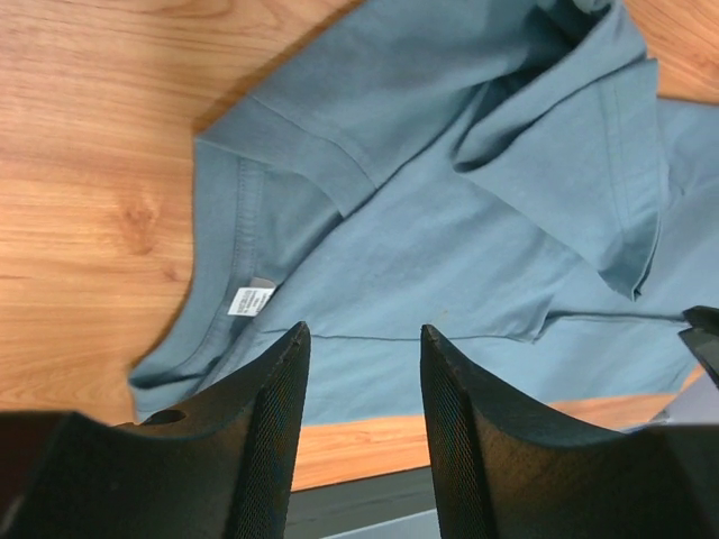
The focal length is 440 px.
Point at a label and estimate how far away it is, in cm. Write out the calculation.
Position in the image: (251, 300)
Opposite edges: (237, 291), (264, 305)
Apparent size = √((264 − 237)² + (305 − 291)²) = 30 px
Actual size ≈ 1.7 cm
Distance = focal length × actual size / apparent size = 440 × 1.7 / 30 = 24.9 cm
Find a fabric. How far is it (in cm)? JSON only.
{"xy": [467, 167], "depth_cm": 22.3}
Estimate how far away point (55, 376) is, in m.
0.232
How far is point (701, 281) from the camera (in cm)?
44.2
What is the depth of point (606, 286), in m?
0.378
